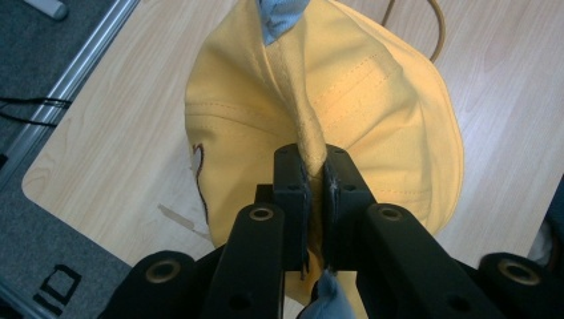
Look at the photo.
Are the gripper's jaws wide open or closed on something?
The jaws are closed, pinching a fold of fabric between them.
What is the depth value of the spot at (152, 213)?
Roughly 371 millimetres.
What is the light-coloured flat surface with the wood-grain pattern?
It is a tabletop.
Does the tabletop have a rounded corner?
Yes, it does.
